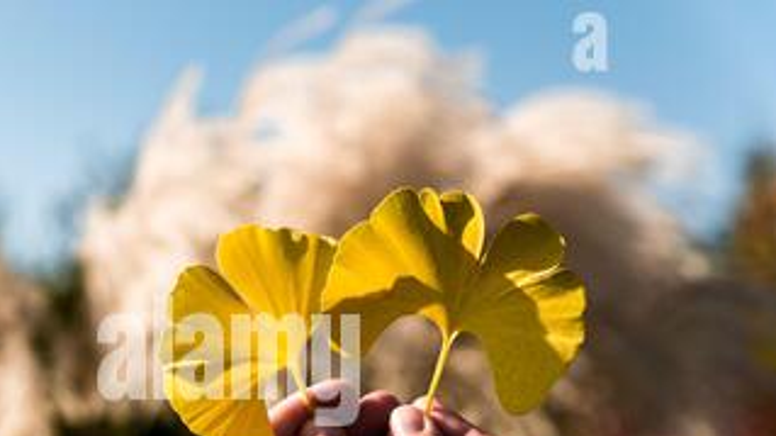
gripper aperture needed for the yellow ginkgo leaf at (465, 288) in meters?
=> Approximately 0.088 metres
Give me the depth of the yellow ginkgo leaf at (465, 288). (Unit: meters)
=> Approximately 0.629 metres
